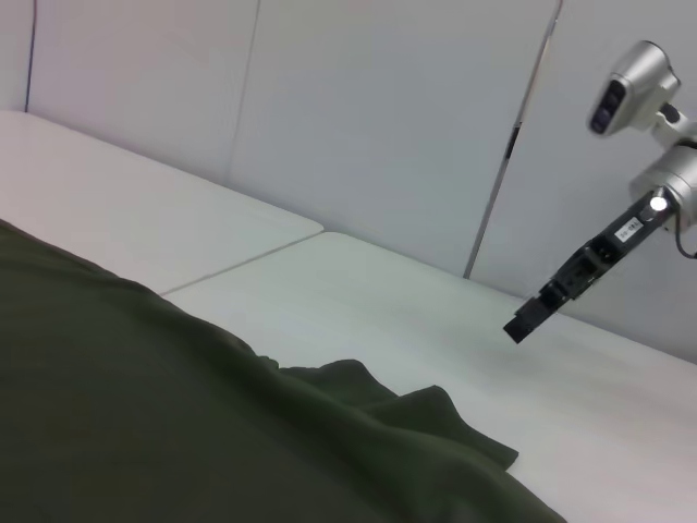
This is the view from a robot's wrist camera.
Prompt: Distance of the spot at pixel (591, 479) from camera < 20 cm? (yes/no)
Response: No

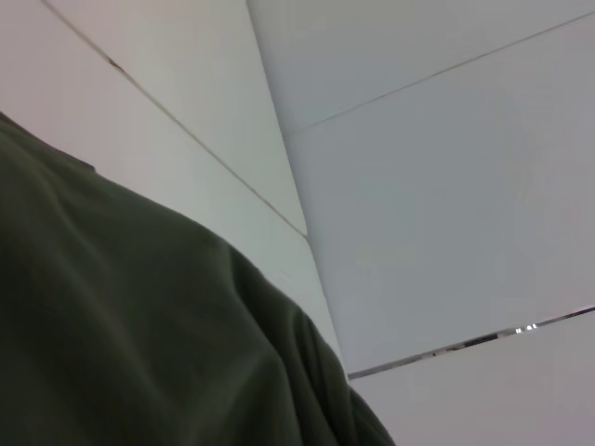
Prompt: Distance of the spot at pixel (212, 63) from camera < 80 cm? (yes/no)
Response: Yes

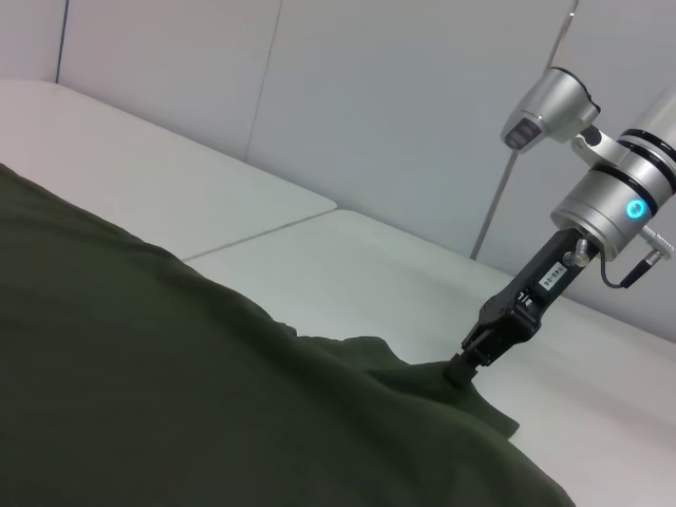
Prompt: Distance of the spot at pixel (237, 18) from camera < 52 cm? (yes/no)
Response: No

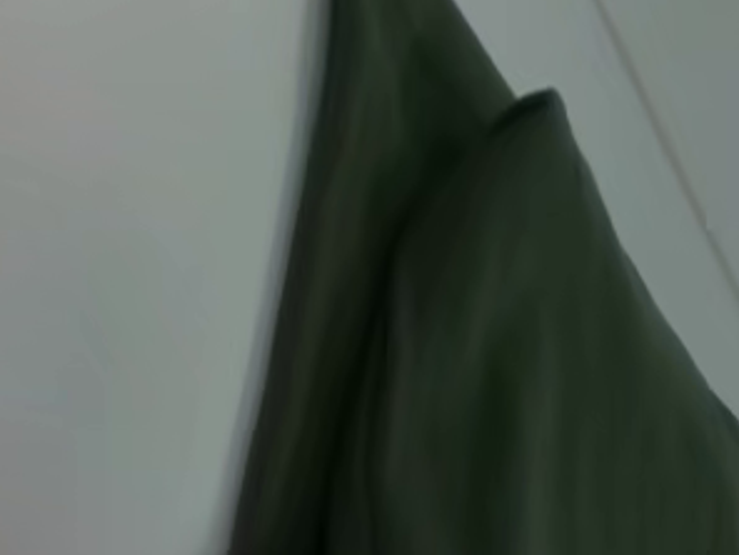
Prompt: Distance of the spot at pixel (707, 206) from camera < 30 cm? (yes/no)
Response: No

